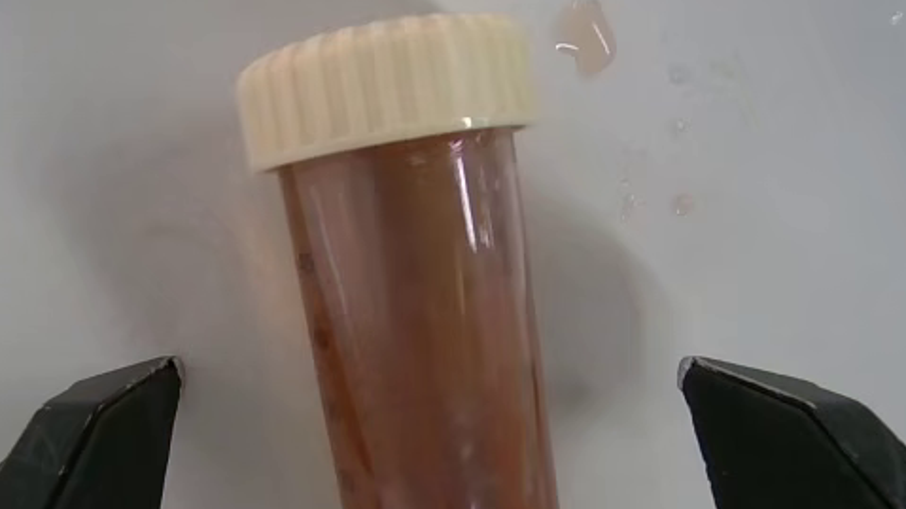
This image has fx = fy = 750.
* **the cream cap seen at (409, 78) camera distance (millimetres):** 76
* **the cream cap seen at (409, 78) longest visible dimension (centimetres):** 3
